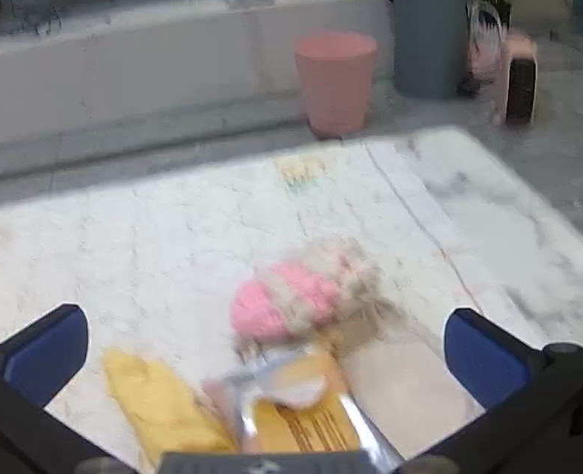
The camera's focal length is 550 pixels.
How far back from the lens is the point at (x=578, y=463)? 5.8 centimetres.
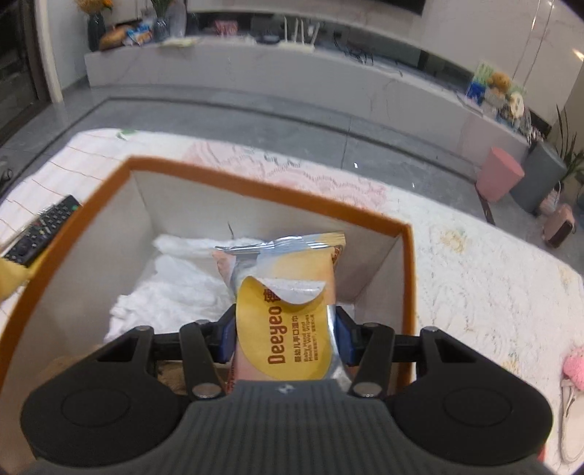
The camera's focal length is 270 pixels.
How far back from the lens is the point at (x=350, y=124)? 126.4 centimetres.
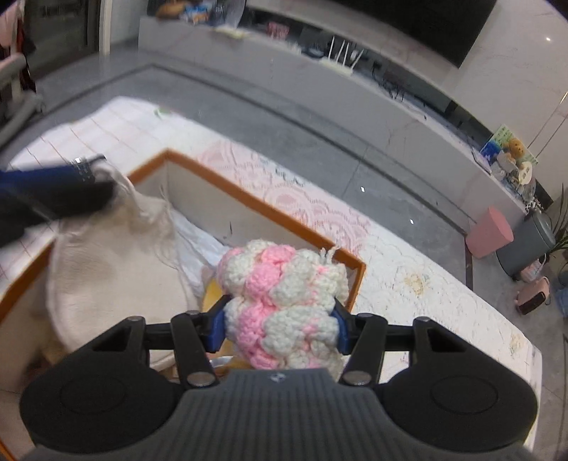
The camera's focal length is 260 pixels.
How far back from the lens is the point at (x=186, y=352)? 6.6 centimetres.
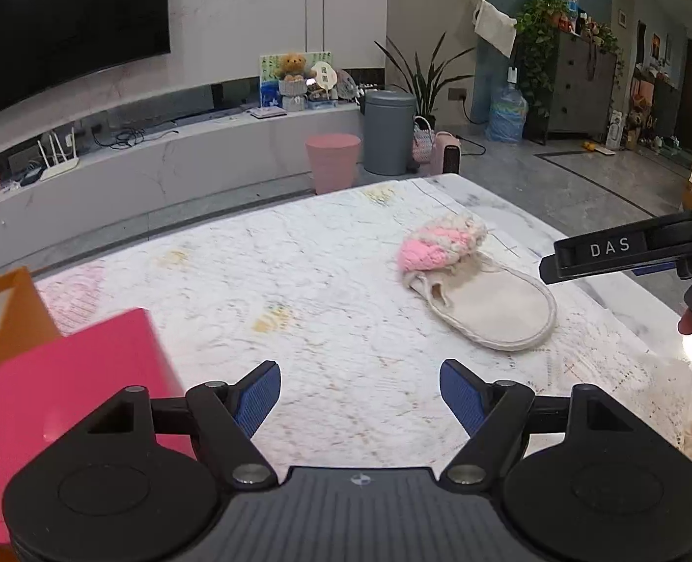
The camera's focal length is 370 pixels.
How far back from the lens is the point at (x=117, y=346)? 14.7 centimetres.
